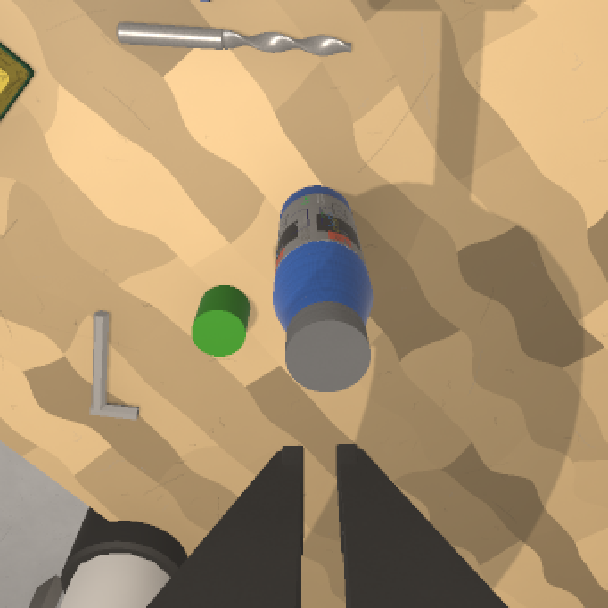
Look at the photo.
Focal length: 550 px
In this image, the depth of the spot at pixel (13,209) is roughly 12.1 inches.
The distance between the camera and the spot at pixel (61,57) comes out to 10.6 inches.
Measured from the camera, the cap near (221,321) is 12.2 inches away.
